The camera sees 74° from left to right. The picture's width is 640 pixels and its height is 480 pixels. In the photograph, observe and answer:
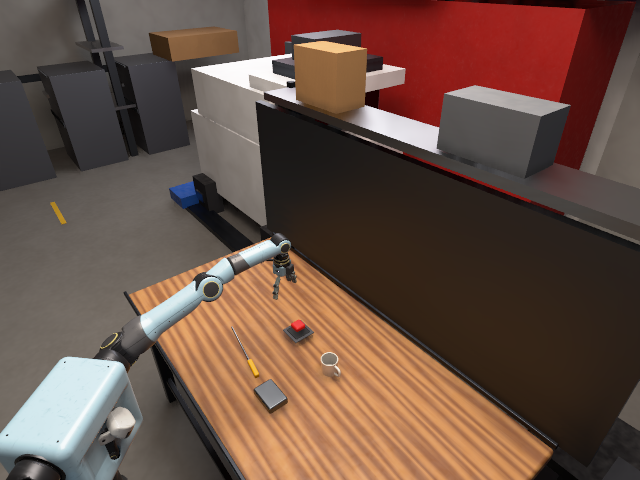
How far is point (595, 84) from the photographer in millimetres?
3304

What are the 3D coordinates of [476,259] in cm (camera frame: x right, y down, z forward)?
(57.6, 7.2, 157.3)

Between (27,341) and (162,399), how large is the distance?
1.295 metres

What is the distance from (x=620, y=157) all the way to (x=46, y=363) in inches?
190.63

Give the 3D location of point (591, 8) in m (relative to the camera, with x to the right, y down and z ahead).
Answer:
(1.761, -1.501, 2.772)

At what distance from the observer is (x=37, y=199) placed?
5209 millimetres

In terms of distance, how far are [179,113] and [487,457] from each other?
20.285 feet

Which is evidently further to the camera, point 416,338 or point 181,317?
point 416,338

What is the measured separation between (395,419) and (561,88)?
8.584 feet

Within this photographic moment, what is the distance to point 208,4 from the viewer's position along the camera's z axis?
7174 millimetres

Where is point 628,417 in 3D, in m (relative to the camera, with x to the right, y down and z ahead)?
(1.894, 1.090, 2.624)

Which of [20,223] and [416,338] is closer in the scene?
[416,338]

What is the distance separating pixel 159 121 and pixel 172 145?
41.2cm

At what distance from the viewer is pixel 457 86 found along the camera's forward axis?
3.641m

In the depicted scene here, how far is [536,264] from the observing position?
1386 mm

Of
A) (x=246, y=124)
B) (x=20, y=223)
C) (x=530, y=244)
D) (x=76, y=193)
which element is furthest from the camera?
(x=76, y=193)

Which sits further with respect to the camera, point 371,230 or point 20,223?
point 20,223

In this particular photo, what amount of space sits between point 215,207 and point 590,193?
4.057 meters

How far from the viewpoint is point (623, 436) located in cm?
194.4

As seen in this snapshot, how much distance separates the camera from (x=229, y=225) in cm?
450.9

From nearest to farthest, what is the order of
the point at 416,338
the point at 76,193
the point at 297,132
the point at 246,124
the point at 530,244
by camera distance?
the point at 530,244, the point at 416,338, the point at 297,132, the point at 246,124, the point at 76,193

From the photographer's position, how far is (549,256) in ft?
4.397

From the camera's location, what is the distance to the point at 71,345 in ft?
10.451
